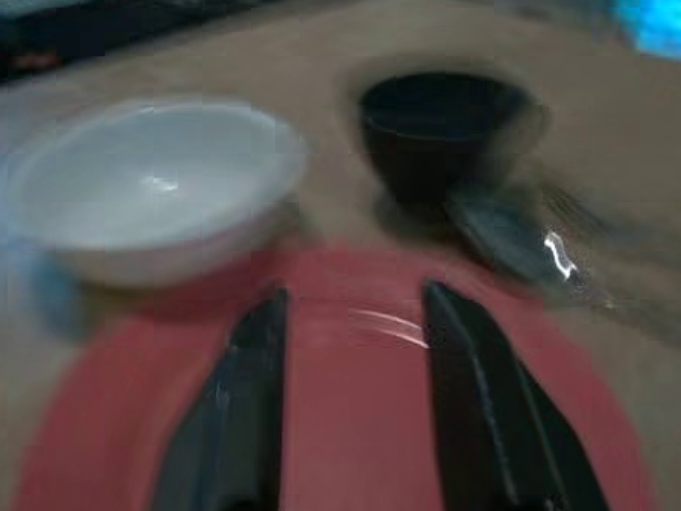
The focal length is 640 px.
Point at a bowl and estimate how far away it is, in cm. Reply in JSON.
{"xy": [145, 195], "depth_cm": 36.3}
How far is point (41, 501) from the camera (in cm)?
22.2
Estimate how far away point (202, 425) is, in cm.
7.2
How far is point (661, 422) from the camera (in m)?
0.233
